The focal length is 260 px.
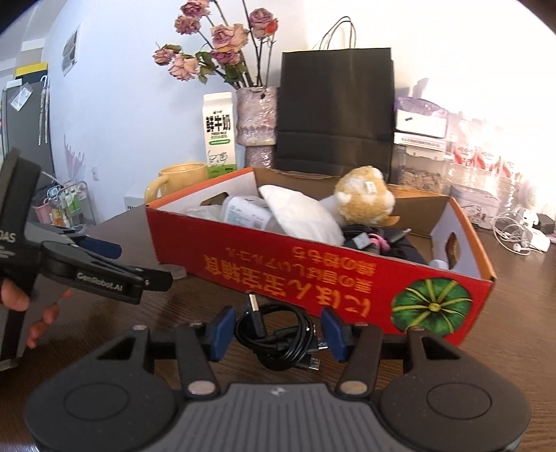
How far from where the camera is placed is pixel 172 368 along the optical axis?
155 mm

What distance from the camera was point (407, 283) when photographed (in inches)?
6.17

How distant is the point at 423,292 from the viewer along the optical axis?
153 millimetres

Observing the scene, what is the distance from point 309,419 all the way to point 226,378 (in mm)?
129

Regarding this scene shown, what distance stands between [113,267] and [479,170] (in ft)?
2.108

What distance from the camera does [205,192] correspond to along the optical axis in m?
0.337

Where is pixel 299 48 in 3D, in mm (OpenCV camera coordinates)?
(53, -528, 523)

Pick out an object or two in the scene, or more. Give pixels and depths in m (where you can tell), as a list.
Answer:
- red cardboard box (313, 264): 0.184 m
- coiled black cable (278, 339)

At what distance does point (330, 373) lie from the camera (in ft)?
0.521

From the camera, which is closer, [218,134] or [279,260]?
[279,260]

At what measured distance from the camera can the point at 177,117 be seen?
0.809 m

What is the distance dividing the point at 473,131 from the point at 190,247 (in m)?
0.603

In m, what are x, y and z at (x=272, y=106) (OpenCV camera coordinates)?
(-0.014, -0.335, 0.537)

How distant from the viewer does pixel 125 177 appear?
111.8 cm

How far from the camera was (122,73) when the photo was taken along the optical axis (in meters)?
0.847

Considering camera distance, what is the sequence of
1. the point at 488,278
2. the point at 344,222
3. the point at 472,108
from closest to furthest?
1. the point at 488,278
2. the point at 344,222
3. the point at 472,108

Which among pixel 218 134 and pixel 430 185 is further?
pixel 218 134

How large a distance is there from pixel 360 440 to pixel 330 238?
0.226 m
